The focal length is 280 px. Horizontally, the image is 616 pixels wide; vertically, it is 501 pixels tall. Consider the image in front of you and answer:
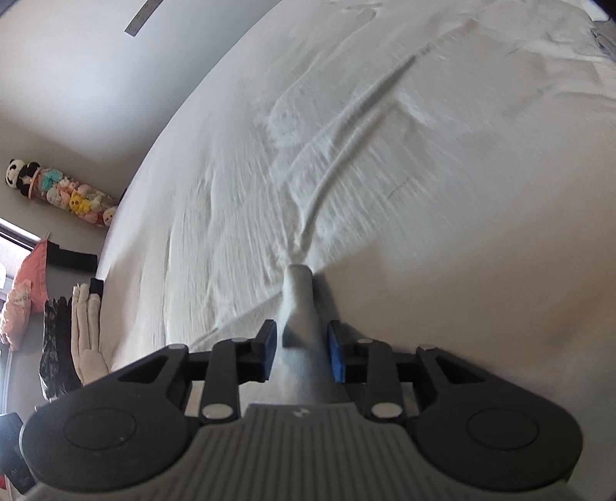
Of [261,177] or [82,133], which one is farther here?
[82,133]

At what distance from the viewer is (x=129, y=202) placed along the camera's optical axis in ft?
2.847

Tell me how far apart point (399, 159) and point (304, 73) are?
223 millimetres

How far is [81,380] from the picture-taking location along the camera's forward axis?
0.511m

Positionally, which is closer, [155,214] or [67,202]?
[155,214]

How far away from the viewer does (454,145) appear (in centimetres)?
14.6

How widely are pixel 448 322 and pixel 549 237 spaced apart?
0.065 metres

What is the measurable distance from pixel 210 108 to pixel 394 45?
0.461m

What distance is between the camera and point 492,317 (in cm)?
10.7

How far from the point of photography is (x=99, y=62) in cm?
114.7

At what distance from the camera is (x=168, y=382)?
0.211 ft

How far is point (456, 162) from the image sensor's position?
14.3 cm

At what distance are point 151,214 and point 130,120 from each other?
5.171 feet

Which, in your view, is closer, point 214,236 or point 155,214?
point 214,236

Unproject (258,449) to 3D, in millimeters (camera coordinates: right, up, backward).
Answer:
(-9, -36, -45)

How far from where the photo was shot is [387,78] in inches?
7.99

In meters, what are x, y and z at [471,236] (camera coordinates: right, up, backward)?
(0.084, 0.010, -0.126)

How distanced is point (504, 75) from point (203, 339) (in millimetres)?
328

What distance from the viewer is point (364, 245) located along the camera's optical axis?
0.169 m

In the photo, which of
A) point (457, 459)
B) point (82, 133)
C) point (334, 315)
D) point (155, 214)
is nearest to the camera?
point (457, 459)

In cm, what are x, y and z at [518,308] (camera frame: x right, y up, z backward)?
(9.5, -2.2, -9.9)

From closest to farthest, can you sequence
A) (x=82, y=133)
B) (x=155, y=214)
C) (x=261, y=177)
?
(x=261, y=177), (x=155, y=214), (x=82, y=133)

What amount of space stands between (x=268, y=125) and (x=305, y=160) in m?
0.114
